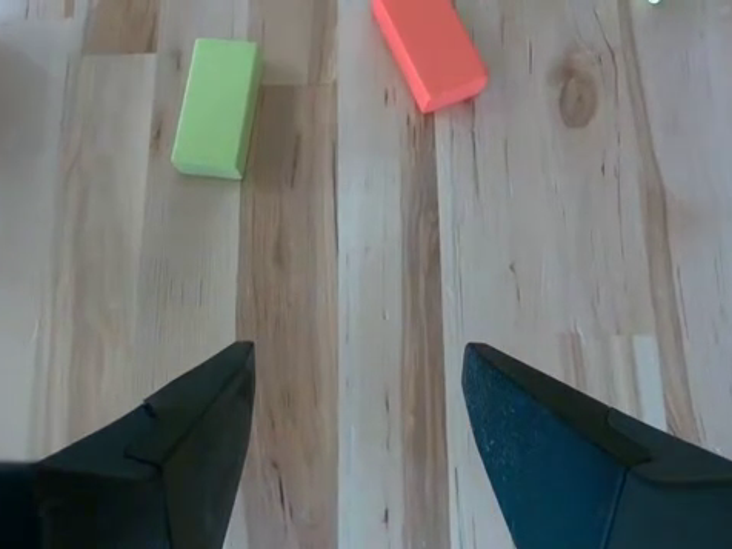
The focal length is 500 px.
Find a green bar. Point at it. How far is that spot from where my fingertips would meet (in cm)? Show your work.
Where the fingertips would meet: pixel (368, 368), depth ≈ 11.0 cm
Green bar: pixel (216, 126), depth ≈ 21.5 cm
Forward = object depth − fingertip depth = 21.5 − 11.0 = 10.5 cm
Right of the fingertips ≈ -5.6 cm
Down from the fingertips ≈ -8.6 cm
Distance = √(forward² + right² + down²) = √(10.5² + (-5.6)² + (-8.6)²) = 14.7 cm
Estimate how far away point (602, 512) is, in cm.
6.5
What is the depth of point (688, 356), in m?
0.201
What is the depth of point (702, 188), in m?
0.213
